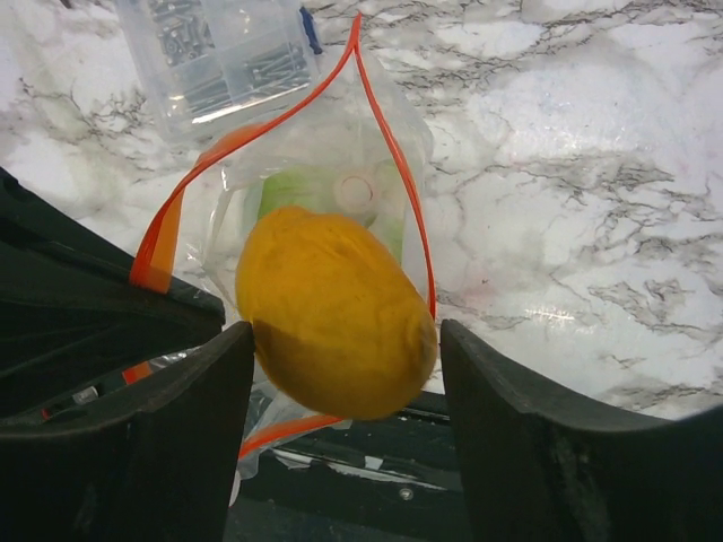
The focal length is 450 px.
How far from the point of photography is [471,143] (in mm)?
345

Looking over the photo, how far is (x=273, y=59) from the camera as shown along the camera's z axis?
0.348 m

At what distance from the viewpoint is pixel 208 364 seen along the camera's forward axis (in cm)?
10.4

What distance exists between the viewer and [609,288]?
1.142 ft

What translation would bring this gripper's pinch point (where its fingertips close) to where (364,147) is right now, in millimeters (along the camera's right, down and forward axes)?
(6, -119, 201)

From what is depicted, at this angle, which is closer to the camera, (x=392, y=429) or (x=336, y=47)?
(x=336, y=47)

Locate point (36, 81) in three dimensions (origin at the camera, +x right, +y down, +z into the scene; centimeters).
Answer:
(-29.9, -17.5, 39.9)

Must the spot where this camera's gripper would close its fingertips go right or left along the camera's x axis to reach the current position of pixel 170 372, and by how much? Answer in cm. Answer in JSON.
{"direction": "left", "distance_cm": 3.8}

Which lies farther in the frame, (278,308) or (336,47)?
(336,47)

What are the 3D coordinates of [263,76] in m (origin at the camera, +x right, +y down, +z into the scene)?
(-0.080, -0.157, 0.352)

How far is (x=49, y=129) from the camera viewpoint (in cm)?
40.7

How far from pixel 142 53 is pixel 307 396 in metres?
0.365

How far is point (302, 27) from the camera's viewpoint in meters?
0.314

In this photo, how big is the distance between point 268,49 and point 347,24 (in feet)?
0.214

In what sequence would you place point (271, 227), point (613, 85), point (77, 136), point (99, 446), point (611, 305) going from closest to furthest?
1. point (99, 446)
2. point (271, 227)
3. point (613, 85)
4. point (611, 305)
5. point (77, 136)

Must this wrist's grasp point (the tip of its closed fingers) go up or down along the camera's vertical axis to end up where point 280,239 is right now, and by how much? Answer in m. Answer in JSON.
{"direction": "up", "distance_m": 0.031}

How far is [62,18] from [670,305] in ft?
1.844

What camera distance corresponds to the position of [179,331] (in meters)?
0.162

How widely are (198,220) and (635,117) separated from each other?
0.363 meters

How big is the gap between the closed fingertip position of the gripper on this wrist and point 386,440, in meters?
0.295

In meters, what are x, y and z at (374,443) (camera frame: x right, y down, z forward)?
(0.009, 0.158, 0.412)

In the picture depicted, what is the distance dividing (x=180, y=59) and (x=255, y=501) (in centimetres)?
42.1

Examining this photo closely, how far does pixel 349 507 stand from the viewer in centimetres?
42.7

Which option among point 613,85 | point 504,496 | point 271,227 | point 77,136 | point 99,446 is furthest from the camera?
point 77,136

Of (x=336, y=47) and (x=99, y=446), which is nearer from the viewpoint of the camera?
(x=99, y=446)

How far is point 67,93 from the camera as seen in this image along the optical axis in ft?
1.301

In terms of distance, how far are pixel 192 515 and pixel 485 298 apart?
1.009 ft
